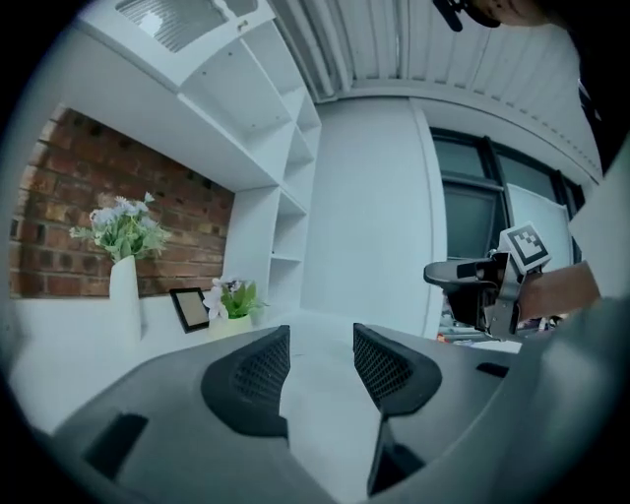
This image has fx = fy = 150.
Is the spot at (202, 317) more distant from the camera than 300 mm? yep
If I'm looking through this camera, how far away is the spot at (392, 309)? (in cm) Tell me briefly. The distance from the camera to the spot at (392, 309) is 84.8 cm.
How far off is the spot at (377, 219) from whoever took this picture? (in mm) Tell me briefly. The spot at (377, 219) is at a depth of 931 mm.
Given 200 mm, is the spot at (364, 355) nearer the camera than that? yep
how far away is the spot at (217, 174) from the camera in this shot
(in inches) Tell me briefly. The camera is separated from the spot at (217, 174) by 16.6 in.
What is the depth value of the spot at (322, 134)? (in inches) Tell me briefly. The spot at (322, 134) has a depth from the camera of 44.9 in.
